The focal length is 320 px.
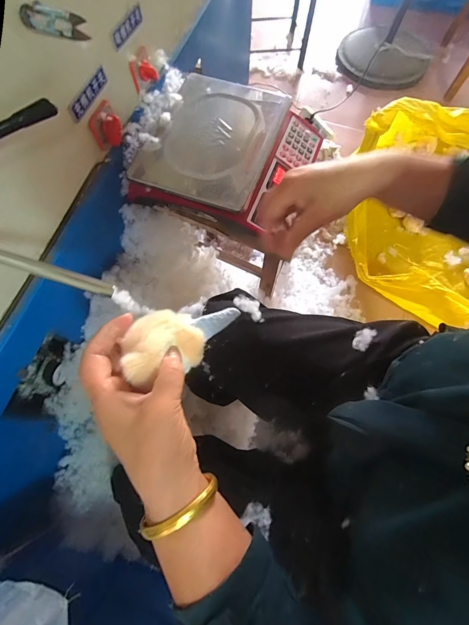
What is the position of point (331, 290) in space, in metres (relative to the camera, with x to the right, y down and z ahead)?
(0.314, -0.077, 1.006)

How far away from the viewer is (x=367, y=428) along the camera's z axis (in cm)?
24.2

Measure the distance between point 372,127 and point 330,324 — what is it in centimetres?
83.2

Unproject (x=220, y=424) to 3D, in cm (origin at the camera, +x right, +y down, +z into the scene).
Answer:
(-3.4, 27.4, 81.0)

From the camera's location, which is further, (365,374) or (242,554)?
(365,374)

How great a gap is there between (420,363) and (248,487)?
38.2 cm

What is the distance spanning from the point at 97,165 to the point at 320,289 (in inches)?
28.99

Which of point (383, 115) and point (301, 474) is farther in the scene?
point (383, 115)

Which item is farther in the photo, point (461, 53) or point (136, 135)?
point (461, 53)

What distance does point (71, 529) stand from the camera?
707 mm

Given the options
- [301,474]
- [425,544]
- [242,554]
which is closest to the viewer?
[425,544]

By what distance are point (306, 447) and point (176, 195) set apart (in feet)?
1.507

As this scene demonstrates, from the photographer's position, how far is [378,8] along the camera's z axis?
1526 millimetres

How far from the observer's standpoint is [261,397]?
18.00 inches

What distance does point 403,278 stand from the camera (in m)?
0.901

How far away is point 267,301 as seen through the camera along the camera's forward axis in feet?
2.855

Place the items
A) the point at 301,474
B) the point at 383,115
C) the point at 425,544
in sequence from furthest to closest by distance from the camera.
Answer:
the point at 383,115, the point at 301,474, the point at 425,544

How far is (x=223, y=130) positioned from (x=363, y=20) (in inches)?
69.33

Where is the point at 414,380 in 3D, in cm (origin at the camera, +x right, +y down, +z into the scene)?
(13.4, 4.9, 23.6)

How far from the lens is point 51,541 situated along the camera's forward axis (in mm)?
700

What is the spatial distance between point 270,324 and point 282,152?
0.375 meters

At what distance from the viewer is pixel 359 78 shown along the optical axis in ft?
4.441

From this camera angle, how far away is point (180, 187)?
0.565 metres
